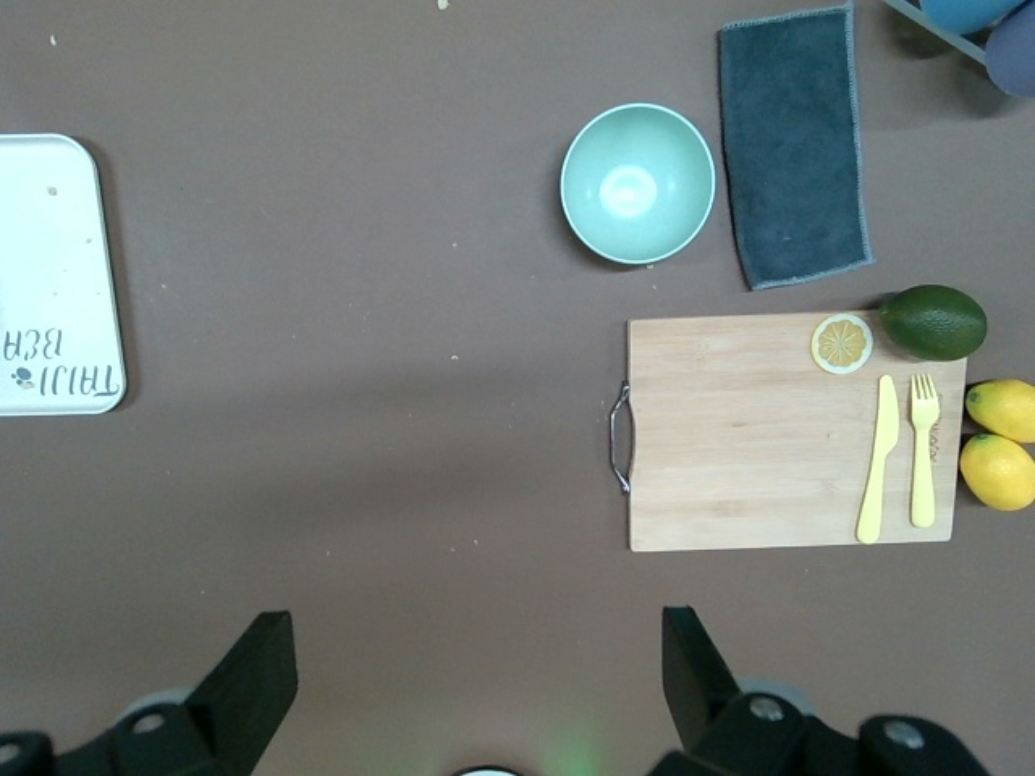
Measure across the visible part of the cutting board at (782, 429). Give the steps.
True size ≈ 32.3 cm
Endpoints: (634, 435), (959, 424)
Size in pixels = sqrt((959 - 634)^2 + (435 - 424)^2) = 325 px
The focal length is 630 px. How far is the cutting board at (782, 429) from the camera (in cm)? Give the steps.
Depth = focal length * true size / size in pixels = 630 * 32.3 / 325 = 62.6 cm
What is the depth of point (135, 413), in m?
0.628
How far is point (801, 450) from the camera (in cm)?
62.2
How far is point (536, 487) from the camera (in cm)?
63.8
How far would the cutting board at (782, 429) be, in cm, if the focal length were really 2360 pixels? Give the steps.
Depth = focal length * true size / size in pixels = 2360 * 32.3 / 325 = 234.5 cm
